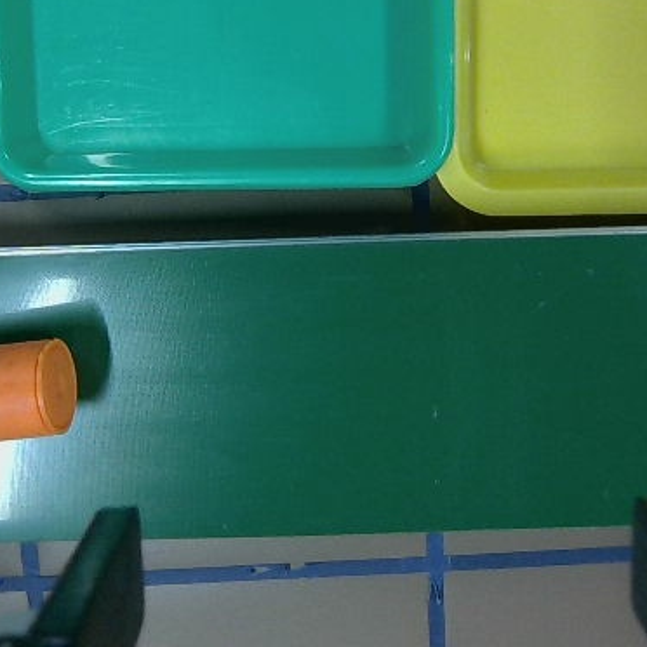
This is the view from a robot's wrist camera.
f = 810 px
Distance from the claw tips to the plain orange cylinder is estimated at 27 cm.
